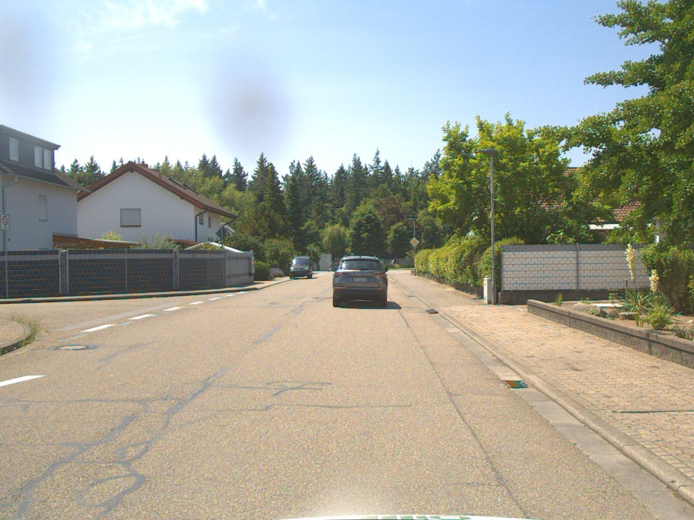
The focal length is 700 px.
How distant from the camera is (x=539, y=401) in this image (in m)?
7.50

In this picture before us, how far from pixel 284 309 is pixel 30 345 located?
9115 mm

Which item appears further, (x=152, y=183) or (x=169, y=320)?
(x=152, y=183)

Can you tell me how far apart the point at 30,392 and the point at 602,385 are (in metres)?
6.78

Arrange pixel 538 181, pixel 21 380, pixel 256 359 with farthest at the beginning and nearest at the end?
pixel 538 181 > pixel 256 359 > pixel 21 380

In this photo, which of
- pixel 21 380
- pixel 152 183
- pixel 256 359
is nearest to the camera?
pixel 21 380

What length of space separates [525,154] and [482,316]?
31.8ft

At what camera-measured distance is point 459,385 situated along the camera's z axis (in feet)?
27.7

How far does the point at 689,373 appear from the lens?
28.5ft

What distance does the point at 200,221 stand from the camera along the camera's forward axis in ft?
178

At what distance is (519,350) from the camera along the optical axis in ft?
37.0

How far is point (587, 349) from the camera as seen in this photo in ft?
36.9

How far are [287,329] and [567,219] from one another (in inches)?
513

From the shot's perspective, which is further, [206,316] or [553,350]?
[206,316]

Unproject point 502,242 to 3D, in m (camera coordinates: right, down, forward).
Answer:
(5.14, -0.54, 23.00)

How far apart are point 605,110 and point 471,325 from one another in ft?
21.3

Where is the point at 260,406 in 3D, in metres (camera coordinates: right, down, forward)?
(-0.90, 1.45, 7.30)

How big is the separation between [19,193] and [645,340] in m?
34.2

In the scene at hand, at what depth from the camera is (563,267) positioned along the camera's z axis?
73.9ft

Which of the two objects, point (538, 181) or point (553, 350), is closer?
point (553, 350)

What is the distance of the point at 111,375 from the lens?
31.4 feet

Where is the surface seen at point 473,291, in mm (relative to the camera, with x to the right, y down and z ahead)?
(5196, 1238, 28574)

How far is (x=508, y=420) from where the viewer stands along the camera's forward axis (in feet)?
21.5
